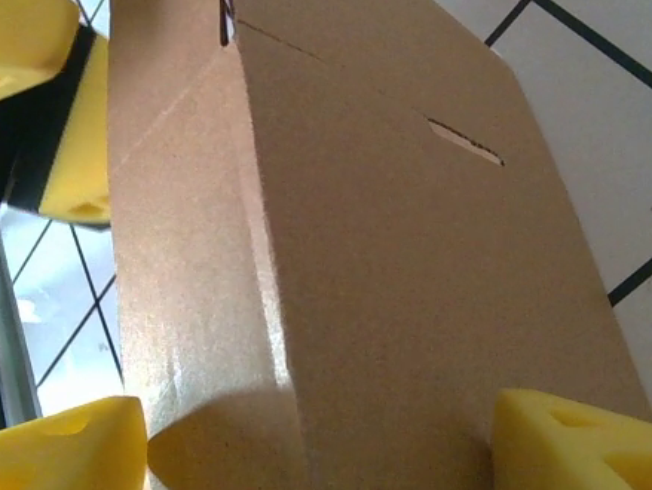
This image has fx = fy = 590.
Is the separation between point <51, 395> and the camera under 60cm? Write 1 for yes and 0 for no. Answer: 1
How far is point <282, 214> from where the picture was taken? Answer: About 8.4cm
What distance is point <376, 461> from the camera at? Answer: About 7.6cm
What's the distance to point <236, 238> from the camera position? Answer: About 8.7cm
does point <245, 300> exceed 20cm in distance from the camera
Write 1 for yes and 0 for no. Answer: 0
